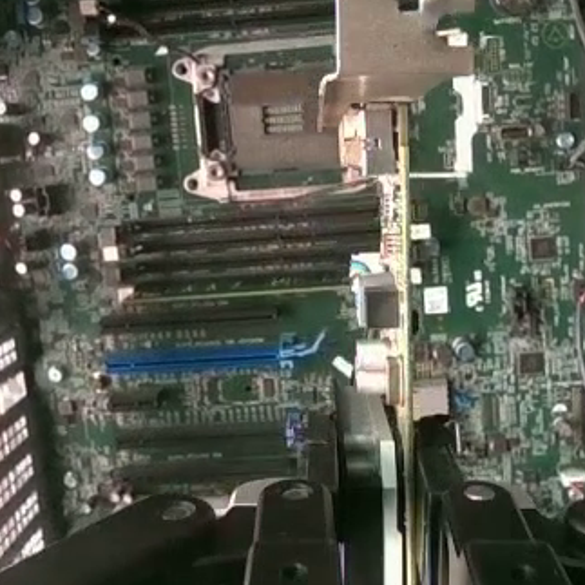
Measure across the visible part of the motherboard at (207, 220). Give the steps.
Actual size ≈ 28.5 cm
Edges: (4, 228), (582, 206)
Apparent size = sqrt((582 - 4)^2 + (228 - 206)^2) = 578 px
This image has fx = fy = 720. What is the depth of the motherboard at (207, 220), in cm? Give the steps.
Depth = focal length * actual size / apparent size = 720 * 28.5 / 578 = 35.5 cm
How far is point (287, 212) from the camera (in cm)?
35.1
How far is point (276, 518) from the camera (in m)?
0.10
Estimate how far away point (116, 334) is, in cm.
36.0
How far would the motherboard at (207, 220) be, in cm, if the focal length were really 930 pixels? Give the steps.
Depth = focal length * actual size / apparent size = 930 * 28.5 / 578 = 45.9 cm
